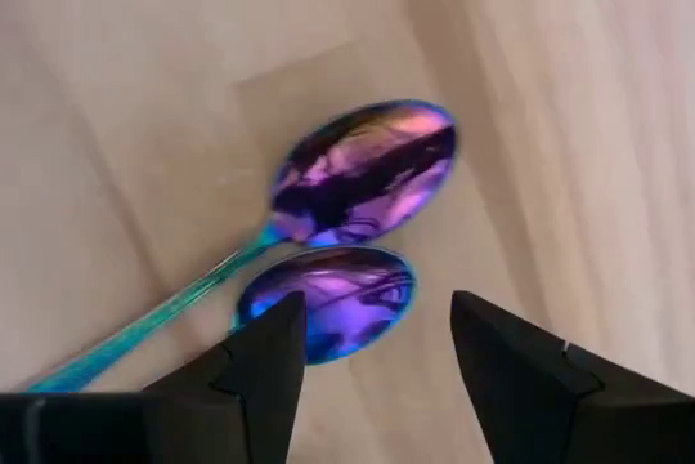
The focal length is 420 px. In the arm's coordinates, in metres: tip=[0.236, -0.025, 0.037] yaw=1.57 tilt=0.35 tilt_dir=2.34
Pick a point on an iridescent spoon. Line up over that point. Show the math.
Iridescent spoon: at (355, 279)
Going straight down, the gripper lands at: (356, 280)
Gap right in the image ~ 0.000 m
Gap up in the image ~ 0.001 m
Image right, in the arm's axes = (cos(yaw), sin(yaw)) = (cos(1.57), sin(1.57)) = (0.001, 1.000)
Image up, in the arm's axes = (-sin(yaw), cos(yaw)) = (-1.000, 0.001)
Move = gap right * image right + gap up * image up = 0.000 * (0.001, 1.000) + 0.001 * (-1.000, 0.001) = (-0.001, 0.000) m
Goal = tip + move = (0.236, -0.025) + (-0.001, 0.000) = (0.235, -0.025) m
Distance to move = sqrt((-0.001)**2 + 0.000**2) = 0.001 m
Lined up before the move (within 0.02 m)? 0.001 < 0.02, so yes
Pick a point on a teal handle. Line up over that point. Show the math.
Teal handle: at (70, 379)
Going straight down, the gripper lands at: (356, 280)
Gap right in the image ~ -0.094 m
Gap up in the image ~ -0.034 m
Image right, in the arm's axes = (cos(yaw), sin(yaw)) = (cos(1.57), sin(1.57)) = (0.001, 1.000)
Image up, in the arm's axes = (-sin(yaw), cos(yaw)) = (-1.000, 0.001)
Move = gap right * image right + gap up * image up = -0.094 * (0.001, 1.000) + (-0.034) * (-1.000, 0.001) = (0.034, -0.094) m
Goal = tip + move = (0.236, -0.025) + (0.034, -0.094) = (0.270, -0.119) m
Distance to move = sqrt(0.034**2 + (-0.094)**2) = 0.100 m
Lined up before the move (within 0.02 m)? 0.100 >= 0.02, so no
